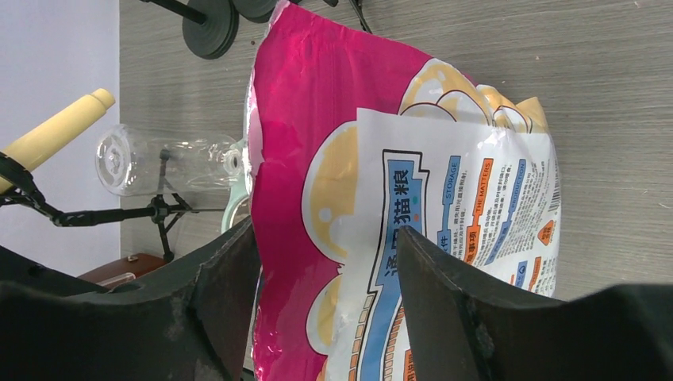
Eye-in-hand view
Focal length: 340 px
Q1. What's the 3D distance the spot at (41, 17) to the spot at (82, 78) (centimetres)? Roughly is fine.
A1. 11

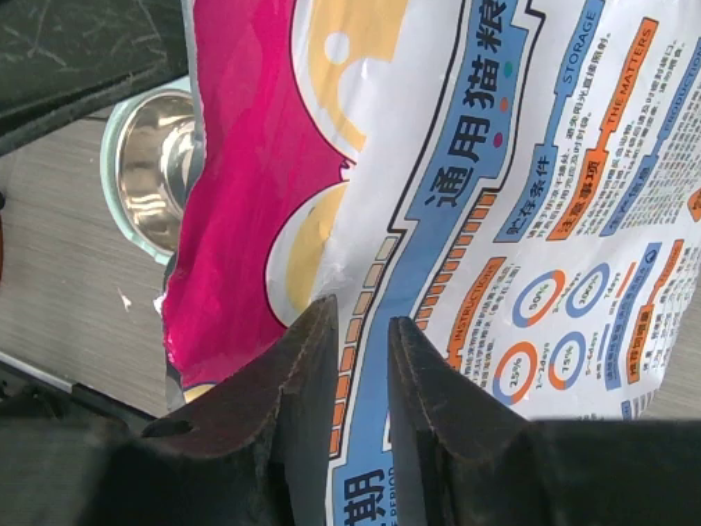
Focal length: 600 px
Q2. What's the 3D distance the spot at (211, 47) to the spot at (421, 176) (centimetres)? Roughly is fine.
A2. 6

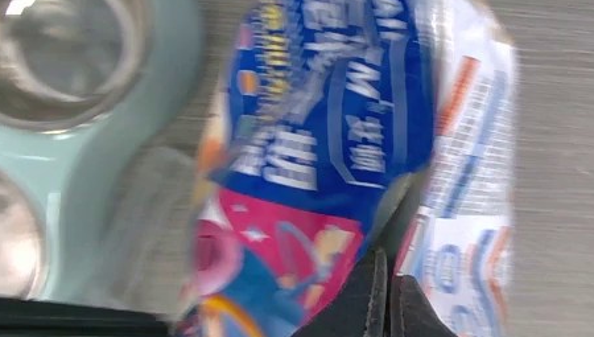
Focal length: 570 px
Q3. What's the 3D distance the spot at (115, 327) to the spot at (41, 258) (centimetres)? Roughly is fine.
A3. 27

